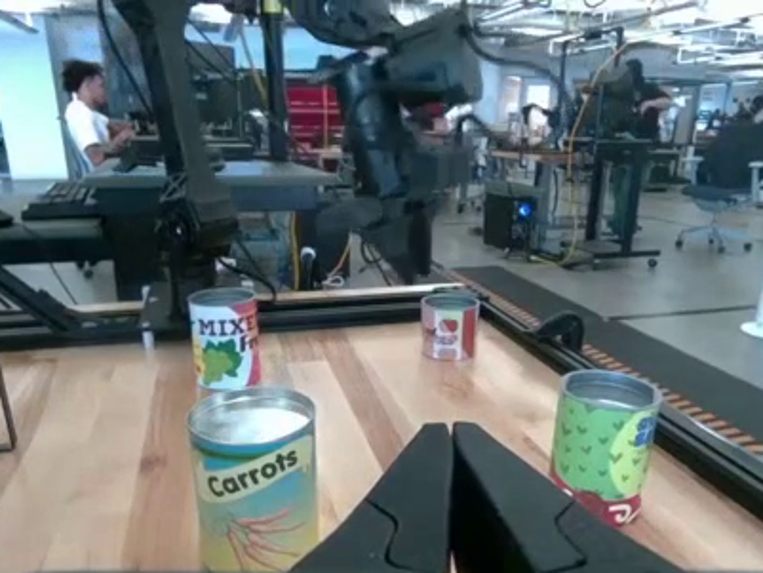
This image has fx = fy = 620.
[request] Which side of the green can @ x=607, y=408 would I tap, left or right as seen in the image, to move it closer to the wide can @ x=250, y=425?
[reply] Right.
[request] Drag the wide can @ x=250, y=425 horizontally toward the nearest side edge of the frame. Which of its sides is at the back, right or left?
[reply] Right.
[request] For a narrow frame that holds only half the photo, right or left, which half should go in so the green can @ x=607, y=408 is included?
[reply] Right.
